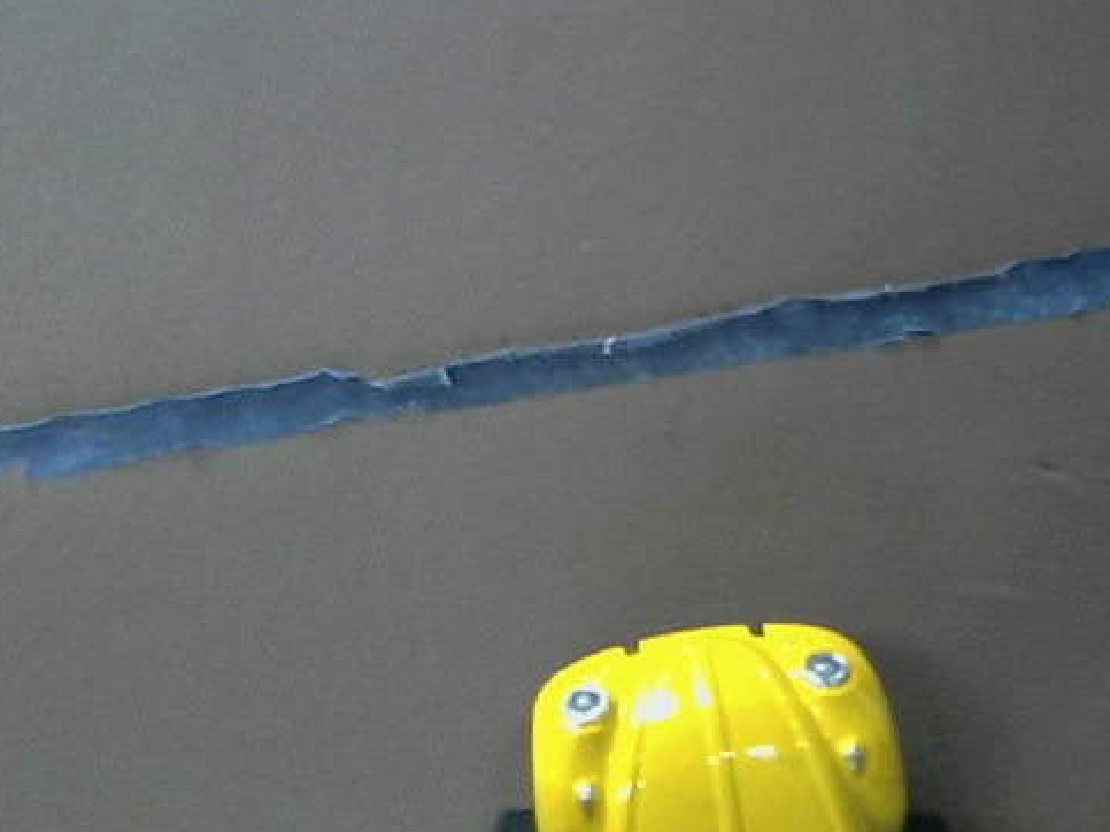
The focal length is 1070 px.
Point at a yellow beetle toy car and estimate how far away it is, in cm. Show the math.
Location: (725, 734)
Opposite edges: (534, 733), (895, 733)
Size in pixels = 895 − 534 = 361 px
Physical size ≈ 4.5 cm
Distance from the camera = focal length × physical size / size in pixels = 1070 × 4.5 / 361 = 13.3 cm
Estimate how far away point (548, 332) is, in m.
0.17
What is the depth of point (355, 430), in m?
0.17
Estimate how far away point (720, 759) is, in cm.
12.6
